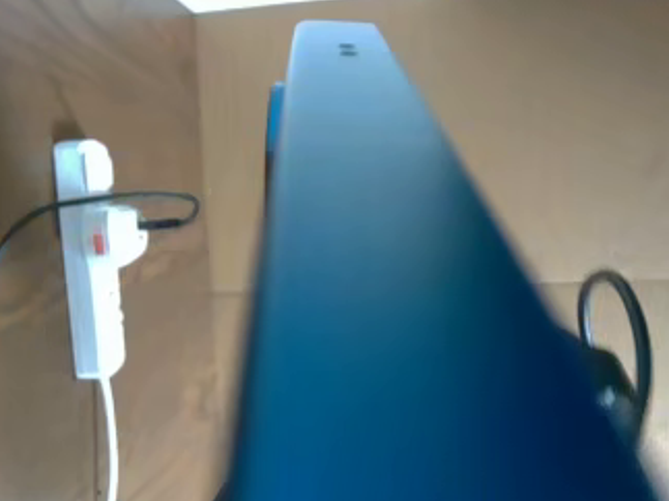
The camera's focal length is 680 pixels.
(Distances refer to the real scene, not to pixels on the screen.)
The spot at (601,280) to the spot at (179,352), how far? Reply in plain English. 56.9 cm or so.
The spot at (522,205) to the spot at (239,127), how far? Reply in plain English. 41.8 cm or so.
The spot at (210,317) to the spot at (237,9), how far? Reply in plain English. 45.0 cm or so.
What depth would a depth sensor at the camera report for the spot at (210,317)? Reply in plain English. Approximately 99.8 cm.
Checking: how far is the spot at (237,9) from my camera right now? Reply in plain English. It's roughly 96.7 cm from the lens.
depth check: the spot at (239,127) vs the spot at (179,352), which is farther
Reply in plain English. The spot at (239,127) is the farther one.
